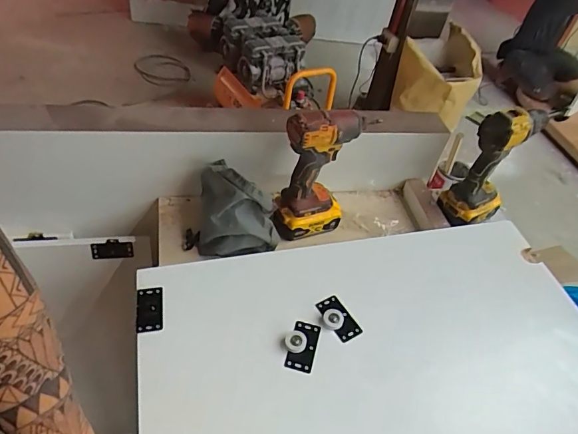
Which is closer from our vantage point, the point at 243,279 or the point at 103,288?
the point at 243,279

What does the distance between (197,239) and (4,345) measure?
1.411ft

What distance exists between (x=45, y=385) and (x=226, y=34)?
1.90 metres

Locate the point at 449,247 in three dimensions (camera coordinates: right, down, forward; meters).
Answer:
(0.284, 0.053, 0.778)

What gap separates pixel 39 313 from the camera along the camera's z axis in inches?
14.72

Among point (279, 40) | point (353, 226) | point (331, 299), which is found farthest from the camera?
point (279, 40)

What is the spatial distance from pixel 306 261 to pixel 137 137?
35.3 cm

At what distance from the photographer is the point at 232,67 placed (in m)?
2.14

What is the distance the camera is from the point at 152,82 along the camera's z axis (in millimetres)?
2708

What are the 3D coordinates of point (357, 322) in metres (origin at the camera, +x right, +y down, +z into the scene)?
(0.102, 0.157, 0.659)

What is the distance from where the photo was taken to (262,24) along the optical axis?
2.06 metres

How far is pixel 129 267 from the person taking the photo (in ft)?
2.85

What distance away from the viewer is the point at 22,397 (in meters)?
0.37

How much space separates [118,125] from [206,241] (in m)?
0.24

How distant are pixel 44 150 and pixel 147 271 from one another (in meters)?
0.26

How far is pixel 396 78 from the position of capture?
2.44m

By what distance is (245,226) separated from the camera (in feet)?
2.37

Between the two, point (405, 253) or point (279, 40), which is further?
point (279, 40)

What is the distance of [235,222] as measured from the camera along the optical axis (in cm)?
70.7

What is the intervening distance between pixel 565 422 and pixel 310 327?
0.36 m

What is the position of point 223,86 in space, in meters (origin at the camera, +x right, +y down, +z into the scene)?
(-0.342, -0.685, 2.315)

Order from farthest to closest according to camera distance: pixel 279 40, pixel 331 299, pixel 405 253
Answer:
pixel 279 40, pixel 405 253, pixel 331 299

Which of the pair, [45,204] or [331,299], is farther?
[45,204]
